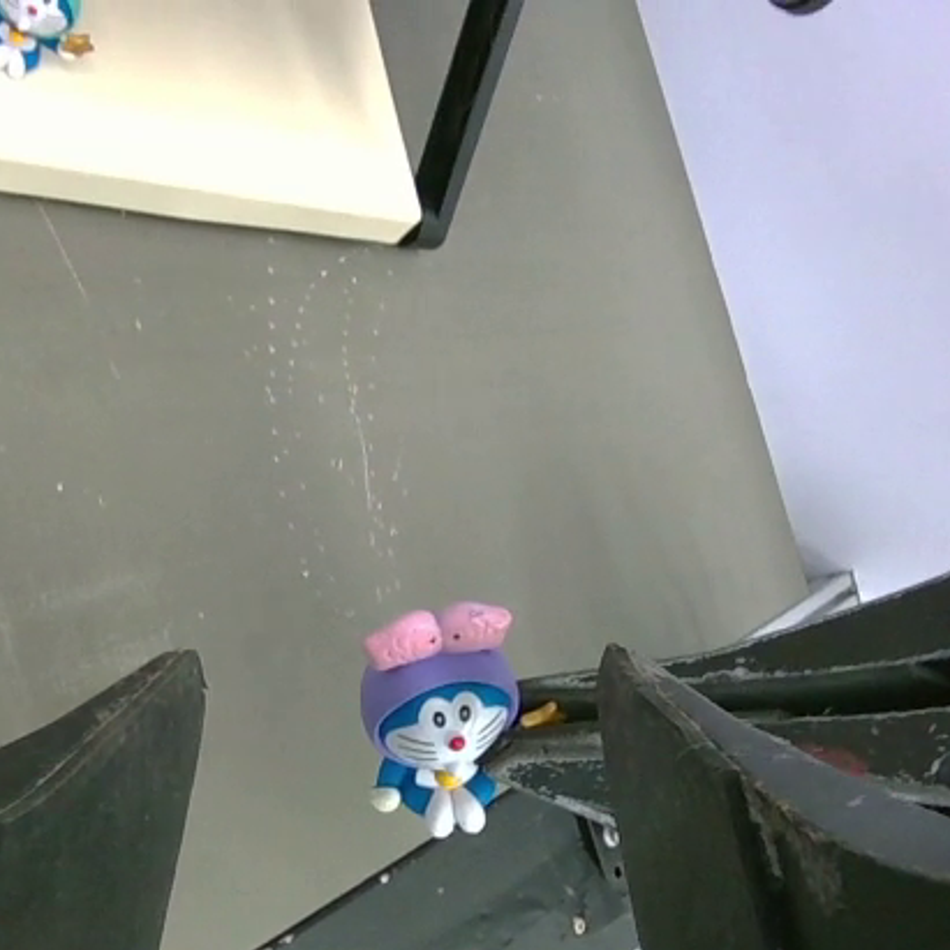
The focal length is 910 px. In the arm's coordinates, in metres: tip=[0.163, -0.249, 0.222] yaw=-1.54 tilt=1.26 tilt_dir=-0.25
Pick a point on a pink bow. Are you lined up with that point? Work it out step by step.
Pink bow: pixel (468, 625)
Where the gripper would land if lowered vertically: (376, 675)
Offset right in the picture ≈ 0.012 m
Offset up in the picture ≈ 0.009 m
Picture right, in the arm's axes = (cos(yaw), sin(yaw)) = (cos(-1.54), sin(-1.54)) = (0.031, -1.000)
Picture up, in the arm's axes = (-sin(yaw), cos(yaw)) = (1.000, 0.031)
Move = offset right · picture right + offset up · picture up = 0.012 · (0.031, -1.000) + 0.009 · (1.000, 0.031) = (0.009, -0.012) m
New position = tip + move = (0.163, -0.249) + (0.009, -0.012) = (0.172, -0.261) m
Distance to move = √(0.009² + (-0.012)²) = 0.015 m
Lined up (within 0.02 m)? 0.015 < 0.02, so yes
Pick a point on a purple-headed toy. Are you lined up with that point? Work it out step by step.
Purple-headed toy: pixel (438, 694)
Where the gripper would land if lowered vertically: (376, 675)
Offset right in the picture ≈ 0.010 m
Offset up in the picture ≈ -0.003 m
Picture right, in the arm's axes = (cos(yaw), sin(yaw)) = (cos(-1.54), sin(-1.54)) = (0.031, -1.000)
Picture up, in the arm's axes = (-sin(yaw), cos(yaw)) = (1.000, 0.031)
Move = offset right · picture right + offset up · picture up = 0.010 · (0.031, -1.000) + (-0.003) · (1.000, 0.031) = (-0.003, -0.010) m
New position = tip + move = (0.163, -0.249) + (-0.003, -0.010) = (0.160, -0.259) m
Distance to move = √((-0.003)² + (-0.010)²) = 0.010 m
Lined up (within 0.02 m)? 0.010 < 0.02, so yes
